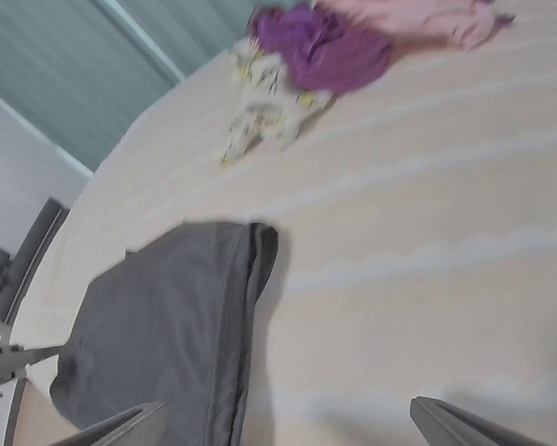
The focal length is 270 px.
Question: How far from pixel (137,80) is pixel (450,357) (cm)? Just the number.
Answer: 215.0

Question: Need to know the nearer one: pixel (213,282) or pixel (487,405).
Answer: pixel (487,405)

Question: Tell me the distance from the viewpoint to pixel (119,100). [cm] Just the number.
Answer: 177.1

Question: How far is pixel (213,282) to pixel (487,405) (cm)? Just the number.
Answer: 16.9

